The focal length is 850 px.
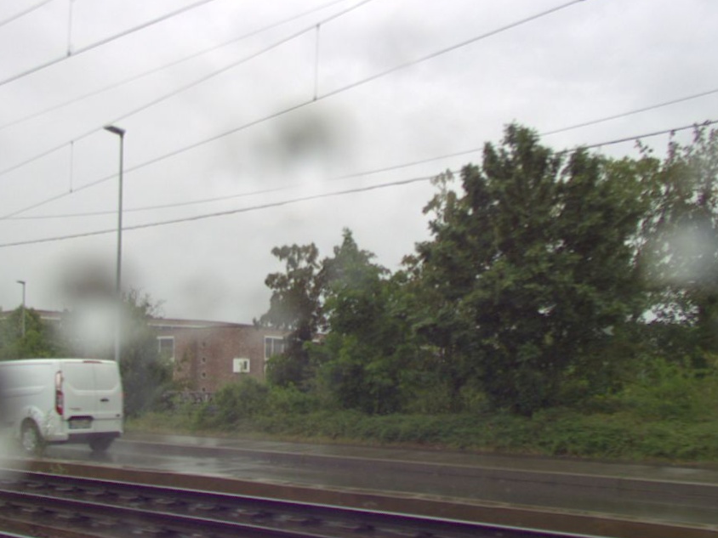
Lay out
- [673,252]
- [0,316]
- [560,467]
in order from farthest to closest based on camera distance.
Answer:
1. [0,316]
2. [673,252]
3. [560,467]

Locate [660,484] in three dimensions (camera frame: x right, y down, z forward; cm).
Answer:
(432, 307, 1277)

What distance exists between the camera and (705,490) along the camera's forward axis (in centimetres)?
1247

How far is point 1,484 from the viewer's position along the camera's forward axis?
469 inches

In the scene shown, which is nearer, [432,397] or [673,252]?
[432,397]

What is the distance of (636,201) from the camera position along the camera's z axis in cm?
1808

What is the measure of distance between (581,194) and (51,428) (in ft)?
35.9

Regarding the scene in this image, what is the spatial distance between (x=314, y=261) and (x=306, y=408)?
27.4 metres

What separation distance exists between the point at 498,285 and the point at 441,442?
3.48 metres

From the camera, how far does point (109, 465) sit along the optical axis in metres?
13.6

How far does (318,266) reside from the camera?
47074 millimetres

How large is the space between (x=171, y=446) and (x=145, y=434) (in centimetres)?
383

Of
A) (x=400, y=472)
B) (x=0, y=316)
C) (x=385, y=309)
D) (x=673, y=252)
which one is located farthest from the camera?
(x=0, y=316)

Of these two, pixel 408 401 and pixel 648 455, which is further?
pixel 408 401

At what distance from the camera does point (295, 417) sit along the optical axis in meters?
20.2

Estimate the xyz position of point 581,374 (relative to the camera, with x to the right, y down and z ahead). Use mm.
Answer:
(4454, 2132, 17970)

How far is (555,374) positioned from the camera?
17686 mm

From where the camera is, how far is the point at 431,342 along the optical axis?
19.4 meters

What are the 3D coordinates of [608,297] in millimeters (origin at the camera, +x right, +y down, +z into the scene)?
(4755, 584, 17345)

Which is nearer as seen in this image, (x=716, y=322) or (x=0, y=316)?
(x=716, y=322)

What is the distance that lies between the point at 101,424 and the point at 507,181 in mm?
9068

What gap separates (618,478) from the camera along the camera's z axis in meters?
13.2

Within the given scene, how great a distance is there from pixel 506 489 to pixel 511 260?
471cm
